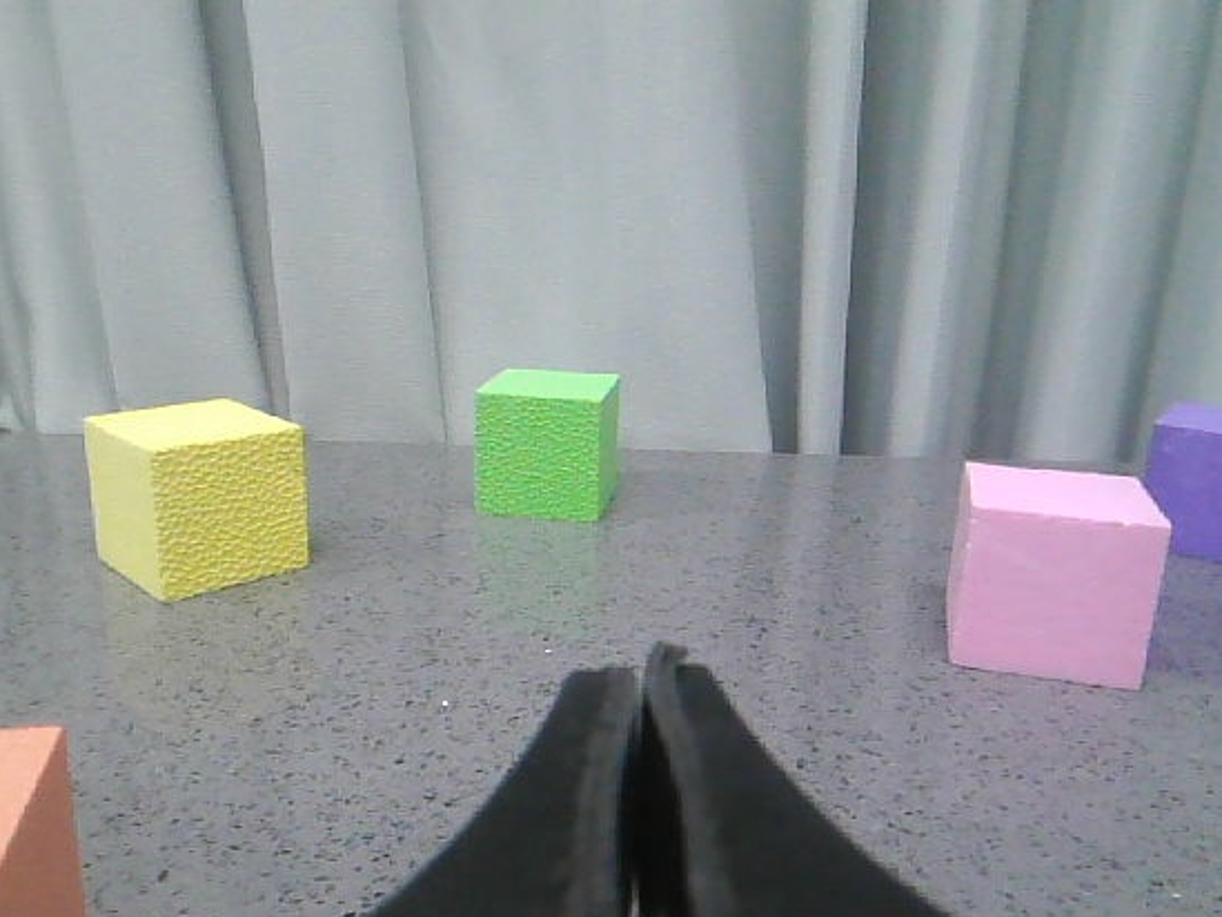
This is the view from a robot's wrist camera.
the yellow cube grip opening (inches): 3.3
camera-to-yellow cube distance (inches): 16.1
